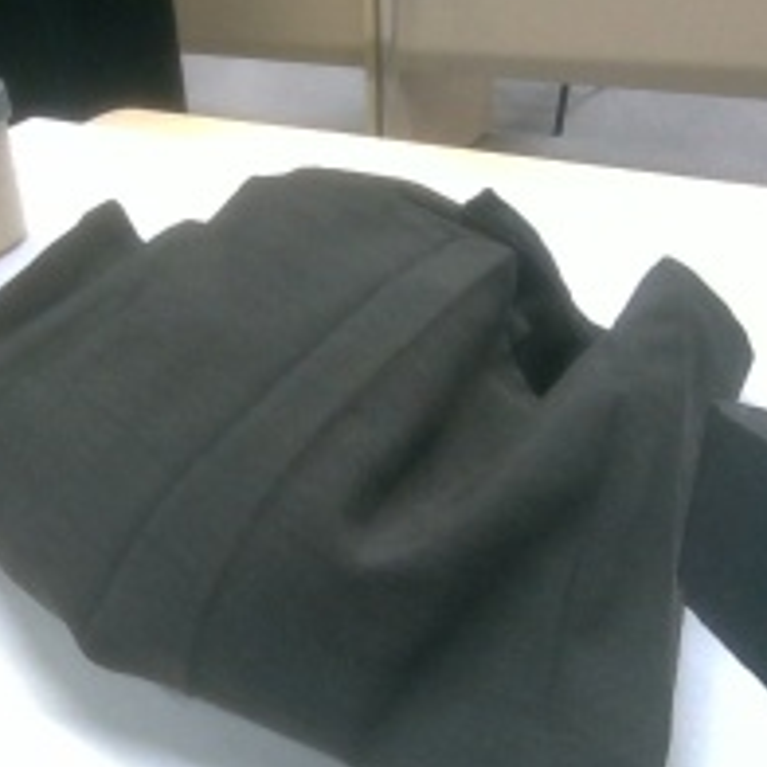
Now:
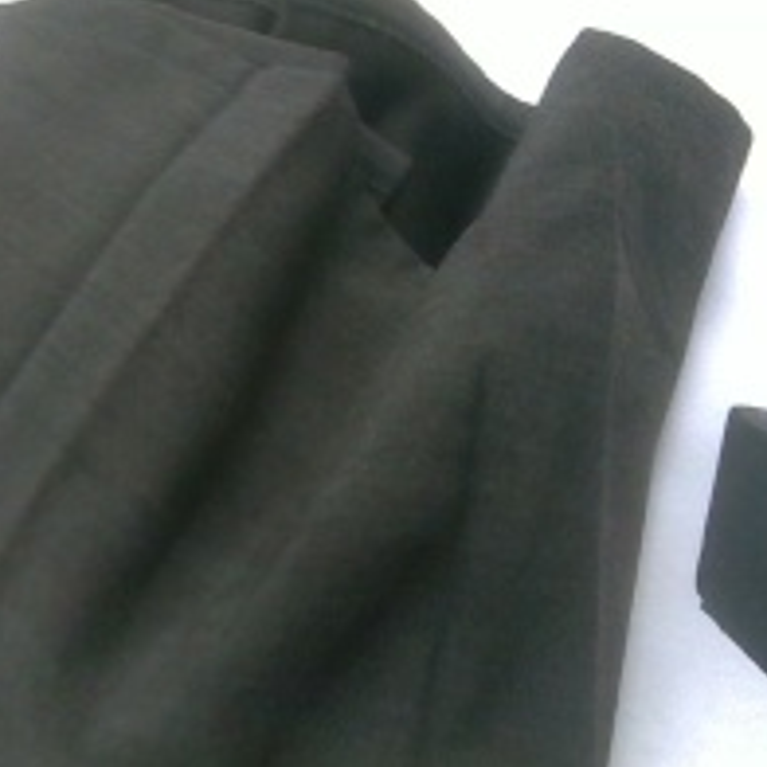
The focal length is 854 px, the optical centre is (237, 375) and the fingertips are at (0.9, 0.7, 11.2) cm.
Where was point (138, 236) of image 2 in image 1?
[383, 306]
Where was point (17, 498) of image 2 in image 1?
[307, 426]
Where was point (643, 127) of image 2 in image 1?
[699, 316]
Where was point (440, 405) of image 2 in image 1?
[591, 416]
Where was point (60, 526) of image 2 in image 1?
[341, 441]
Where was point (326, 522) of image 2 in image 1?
[522, 464]
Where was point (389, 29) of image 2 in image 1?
[524, 248]
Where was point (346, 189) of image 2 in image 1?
[501, 324]
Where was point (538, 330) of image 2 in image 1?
[647, 394]
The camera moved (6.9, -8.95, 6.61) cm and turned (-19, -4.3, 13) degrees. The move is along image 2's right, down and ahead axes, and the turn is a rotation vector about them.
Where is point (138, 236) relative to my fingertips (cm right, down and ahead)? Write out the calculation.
Same point in image 1: (383, 306)
Lens distortion: small
Corrected for the turn = (383, 306) rotated by (19, 4.3, -13) degrees = (411, -44)
Parallax in y = -44 - 236 = -280 px
Pixels from centre = -44 - 375 = -419 px
Depth = (focal length * move down - pixels from centre * move ahead) / parallax = (854 * (-8.95) - (-419) * 6.61) / (-280) = (-7643.3 - (-2769.59)) / (-280) = -4873.71 / (-280) = 17.4 cm
Right of the camera = (x - centre x) * depth / focal length = (138 - 237) * 17.4 / 854 = -2.0 cm
Down from the camera = (y - centre y) * depth / focal length = (236 - 375) * 17.4 / 854 = -2.8 cm
Offset = (right, down, depth) - fingertips = (-2.0, -2.8, 17.4) - (0.9, 0.7, 11.2) = (-2.9, -3.5, 6.2) cm
Between the fingers? no
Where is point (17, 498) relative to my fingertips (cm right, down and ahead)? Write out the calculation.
Same point in image 1: (307, 426)
Lens distortion: small
Corrected for the turn = (307, 426) rotated by (19, 4.3, -13) degrees = (353, 112)
Parallax in y = 112 - 498 = -386 px
Pixels from centre = 112 - 375 = -263 px
Depth = (focal length * move down - pixels from centre * move ahead) / parallax = (854 * (-8.95) - (-263) * 6.61) / (-386) = (-7643.3 - (-1738.43)) / (-386) = -5904.87 / (-386) = 15.3 cm
Right of the camera = (x - centre x) * depth / focal length = (17 - 237) * 15.3 / 854 = -3.9 cm
Down from the camera = (y - centre y) * depth / focal length = (498 - 375) * 15.3 / 854 = 2.2 cm
Offset = (right, down, depth) - fingertips = (-3.9, 2.2, 15.3) - (0.9, 0.7, 11.2) = (-4.8, 1.5, 4.1) cm
Between the fingers? no
